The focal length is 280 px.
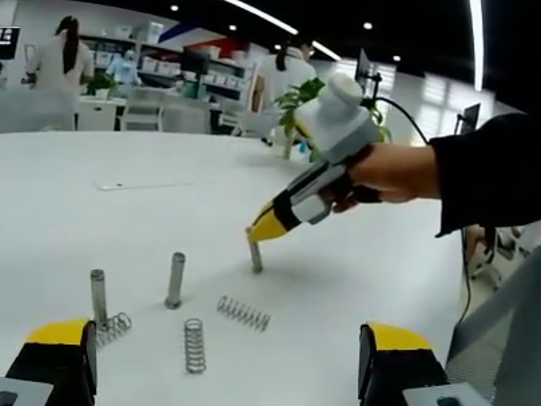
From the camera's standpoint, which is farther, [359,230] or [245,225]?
[359,230]

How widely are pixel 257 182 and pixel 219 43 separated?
252.13 inches

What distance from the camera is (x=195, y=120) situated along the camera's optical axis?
288.9 centimetres

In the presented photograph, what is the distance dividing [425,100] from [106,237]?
232.24 inches

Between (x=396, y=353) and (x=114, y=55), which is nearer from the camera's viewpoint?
(x=396, y=353)

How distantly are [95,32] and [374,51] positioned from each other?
18.159 feet

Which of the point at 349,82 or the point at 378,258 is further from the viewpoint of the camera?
the point at 378,258

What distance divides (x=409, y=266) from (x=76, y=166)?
72.2cm

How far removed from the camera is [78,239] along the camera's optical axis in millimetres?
294

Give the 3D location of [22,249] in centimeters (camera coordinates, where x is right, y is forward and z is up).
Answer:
(-28.7, 23.3, -5.7)

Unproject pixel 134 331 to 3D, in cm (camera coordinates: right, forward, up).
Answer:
(-11.3, 20.4, -11.2)

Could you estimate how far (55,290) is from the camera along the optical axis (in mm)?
206

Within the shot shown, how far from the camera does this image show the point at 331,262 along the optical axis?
417 millimetres

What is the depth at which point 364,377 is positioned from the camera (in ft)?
0.274

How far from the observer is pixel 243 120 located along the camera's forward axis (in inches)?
65.42

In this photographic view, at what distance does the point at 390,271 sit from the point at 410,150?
239mm

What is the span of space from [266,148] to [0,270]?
1223mm

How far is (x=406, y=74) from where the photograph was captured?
494.0 centimetres

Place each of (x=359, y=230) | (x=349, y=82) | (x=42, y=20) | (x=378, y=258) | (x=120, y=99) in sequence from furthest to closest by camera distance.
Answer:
1. (x=42, y=20)
2. (x=120, y=99)
3. (x=359, y=230)
4. (x=378, y=258)
5. (x=349, y=82)

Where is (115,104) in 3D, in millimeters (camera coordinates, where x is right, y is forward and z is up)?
(-1582, 2490, 1026)

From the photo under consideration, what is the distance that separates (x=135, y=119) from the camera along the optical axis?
269.1 cm

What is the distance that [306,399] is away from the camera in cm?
18.5

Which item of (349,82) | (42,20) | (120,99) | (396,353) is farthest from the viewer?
(42,20)
